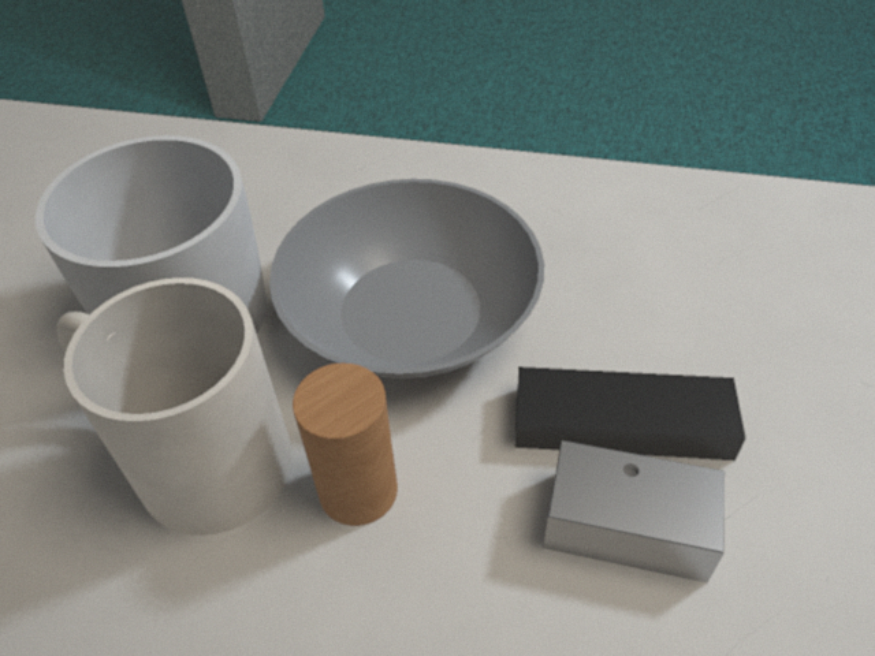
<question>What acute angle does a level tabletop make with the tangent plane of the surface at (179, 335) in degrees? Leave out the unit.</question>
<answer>90</answer>
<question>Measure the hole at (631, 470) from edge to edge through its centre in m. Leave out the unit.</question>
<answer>0.007</answer>
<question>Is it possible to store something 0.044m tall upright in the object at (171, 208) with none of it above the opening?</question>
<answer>yes</answer>
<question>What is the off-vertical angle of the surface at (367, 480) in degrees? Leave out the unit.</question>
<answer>0</answer>
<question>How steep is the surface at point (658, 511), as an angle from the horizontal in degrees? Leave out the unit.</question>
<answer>0</answer>
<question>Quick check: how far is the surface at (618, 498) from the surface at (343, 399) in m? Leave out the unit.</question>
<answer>0.120</answer>
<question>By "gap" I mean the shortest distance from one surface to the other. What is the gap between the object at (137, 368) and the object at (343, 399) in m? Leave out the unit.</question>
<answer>0.016</answer>
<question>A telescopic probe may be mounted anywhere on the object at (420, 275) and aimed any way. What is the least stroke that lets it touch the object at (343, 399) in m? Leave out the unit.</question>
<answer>0.022</answer>
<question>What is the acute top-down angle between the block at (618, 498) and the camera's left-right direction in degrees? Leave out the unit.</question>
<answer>14</answer>
